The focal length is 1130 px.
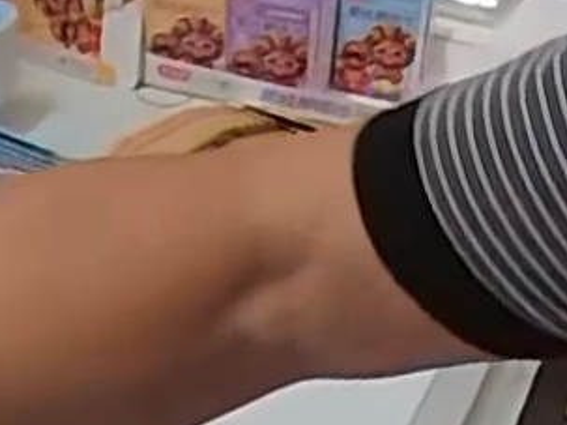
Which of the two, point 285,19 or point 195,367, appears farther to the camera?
point 285,19

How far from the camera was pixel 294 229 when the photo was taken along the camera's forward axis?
0.319 metres

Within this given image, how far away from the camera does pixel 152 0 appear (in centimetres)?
91.5

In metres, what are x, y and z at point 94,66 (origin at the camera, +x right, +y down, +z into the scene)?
(-0.157, -0.122, 0.948)

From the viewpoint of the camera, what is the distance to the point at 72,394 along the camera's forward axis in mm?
303

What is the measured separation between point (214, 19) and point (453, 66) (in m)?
0.229

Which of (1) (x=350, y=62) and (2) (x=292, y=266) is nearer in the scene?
(2) (x=292, y=266)

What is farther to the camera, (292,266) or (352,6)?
(352,6)

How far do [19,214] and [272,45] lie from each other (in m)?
0.607

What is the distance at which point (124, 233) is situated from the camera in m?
0.305

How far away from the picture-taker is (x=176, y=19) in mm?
908

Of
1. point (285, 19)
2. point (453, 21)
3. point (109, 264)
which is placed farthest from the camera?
point (453, 21)

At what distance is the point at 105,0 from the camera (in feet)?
3.070

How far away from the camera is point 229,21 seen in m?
0.882

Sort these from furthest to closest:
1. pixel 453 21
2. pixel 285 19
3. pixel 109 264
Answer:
1. pixel 453 21
2. pixel 285 19
3. pixel 109 264

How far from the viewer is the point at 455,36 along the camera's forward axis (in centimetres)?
100.4

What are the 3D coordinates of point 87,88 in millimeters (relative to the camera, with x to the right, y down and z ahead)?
(-161, -102, 936)

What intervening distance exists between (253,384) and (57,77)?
25.47 inches

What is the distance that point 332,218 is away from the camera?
319 millimetres

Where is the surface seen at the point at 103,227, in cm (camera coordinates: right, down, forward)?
(-4.8, 0.4, 30.4)

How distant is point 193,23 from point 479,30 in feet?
0.918

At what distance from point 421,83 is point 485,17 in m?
0.141

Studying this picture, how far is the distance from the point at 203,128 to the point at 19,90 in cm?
21.0
